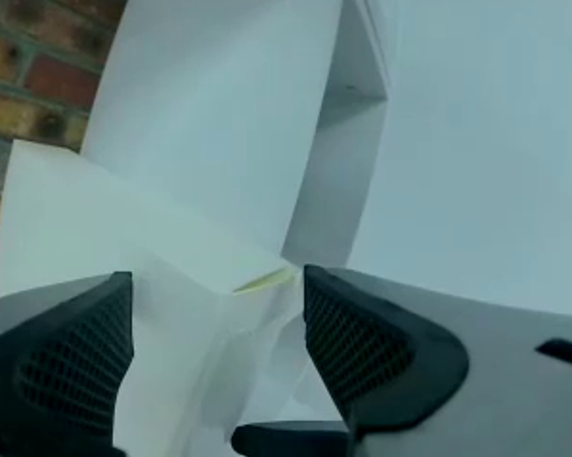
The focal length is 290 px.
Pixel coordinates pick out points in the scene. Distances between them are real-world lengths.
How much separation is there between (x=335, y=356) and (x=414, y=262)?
1.197ft

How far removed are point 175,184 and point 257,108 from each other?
0.252 feet

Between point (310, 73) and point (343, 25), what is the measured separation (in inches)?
3.76

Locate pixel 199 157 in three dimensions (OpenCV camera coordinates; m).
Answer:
(-0.053, -0.043, 0.175)

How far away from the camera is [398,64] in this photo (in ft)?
1.325

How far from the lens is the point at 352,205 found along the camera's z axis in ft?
1.340

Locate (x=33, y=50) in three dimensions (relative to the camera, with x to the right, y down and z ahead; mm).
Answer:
(-261, -171, 188)

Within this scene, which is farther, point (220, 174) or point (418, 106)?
point (418, 106)

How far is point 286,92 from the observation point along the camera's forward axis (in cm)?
15.0

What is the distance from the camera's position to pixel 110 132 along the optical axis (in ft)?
0.695

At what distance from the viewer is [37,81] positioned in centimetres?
20.8

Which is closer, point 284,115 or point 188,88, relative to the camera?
point 284,115

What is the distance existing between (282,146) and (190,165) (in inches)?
2.53

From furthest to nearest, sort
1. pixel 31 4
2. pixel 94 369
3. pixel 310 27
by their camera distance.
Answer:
pixel 31 4
pixel 310 27
pixel 94 369

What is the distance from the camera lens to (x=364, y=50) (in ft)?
0.773

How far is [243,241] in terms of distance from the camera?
16.8cm

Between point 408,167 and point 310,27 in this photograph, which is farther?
point 408,167

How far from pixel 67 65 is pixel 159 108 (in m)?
0.181

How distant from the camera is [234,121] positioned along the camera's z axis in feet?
0.535

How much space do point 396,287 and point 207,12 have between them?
0.201 m

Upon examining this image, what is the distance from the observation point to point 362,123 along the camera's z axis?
389mm

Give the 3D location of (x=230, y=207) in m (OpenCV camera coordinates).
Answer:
(-0.032, -0.011, 0.169)

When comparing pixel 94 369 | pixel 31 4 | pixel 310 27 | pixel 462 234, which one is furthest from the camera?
pixel 462 234
